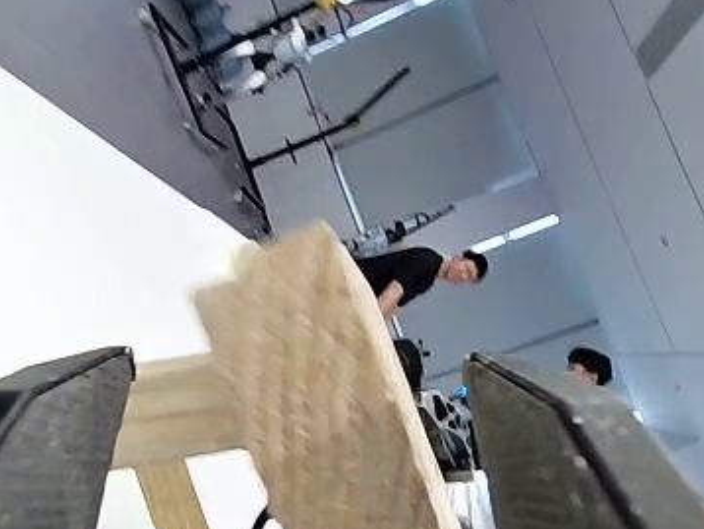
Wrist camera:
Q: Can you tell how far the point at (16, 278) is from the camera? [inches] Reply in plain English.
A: Depth: 16.4 inches.
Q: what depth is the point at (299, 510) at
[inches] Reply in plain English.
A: Maybe 4.2 inches.
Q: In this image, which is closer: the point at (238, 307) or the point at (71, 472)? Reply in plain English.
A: The point at (71, 472) is nearer.
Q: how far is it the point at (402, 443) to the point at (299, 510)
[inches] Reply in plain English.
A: Approximately 0.9 inches.
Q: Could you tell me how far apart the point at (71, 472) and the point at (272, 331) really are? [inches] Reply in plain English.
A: Looks like 1.7 inches.
